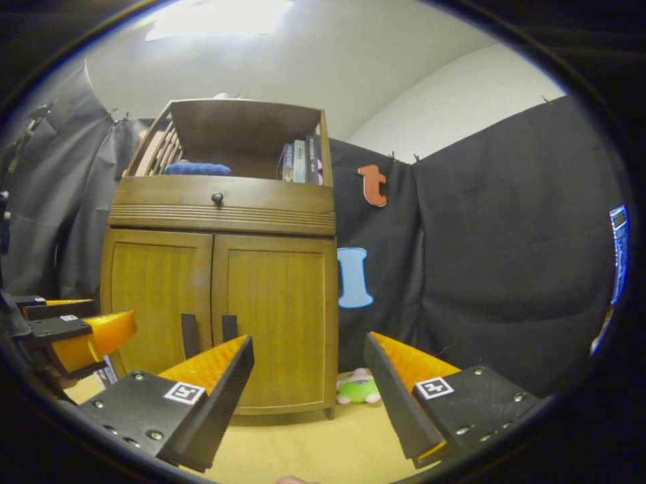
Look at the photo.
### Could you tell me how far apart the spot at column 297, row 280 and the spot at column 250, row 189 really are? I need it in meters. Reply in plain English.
My estimate is 0.245 m.

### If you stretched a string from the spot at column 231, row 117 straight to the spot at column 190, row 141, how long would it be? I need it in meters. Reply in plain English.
About 0.274 m apart.

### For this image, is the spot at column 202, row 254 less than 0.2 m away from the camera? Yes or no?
no

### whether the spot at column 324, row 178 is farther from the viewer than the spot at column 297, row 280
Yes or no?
yes

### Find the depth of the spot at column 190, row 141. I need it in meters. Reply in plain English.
It's about 0.760 m away.

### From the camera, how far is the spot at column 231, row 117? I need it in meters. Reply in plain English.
0.660 m from the camera.

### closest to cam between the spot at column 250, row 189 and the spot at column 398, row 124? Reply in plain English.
The spot at column 250, row 189, by the look of it.

